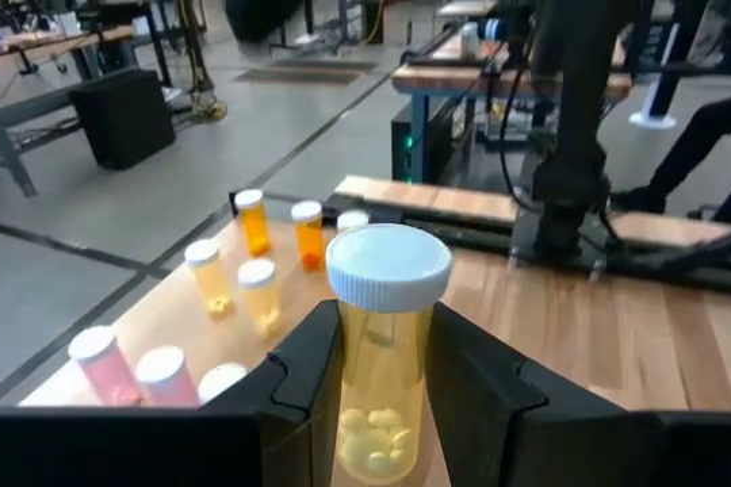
I'm wondering whether the ribbed white cap at x=387, y=259 is less wide than 1 cm. (Y/N) -> N
Please estimate how far the ribbed white cap at x=387, y=259 lies from the yellow bottle at x=203, y=250. No need to be exact. Tell me briefly. -> Around 28 cm.
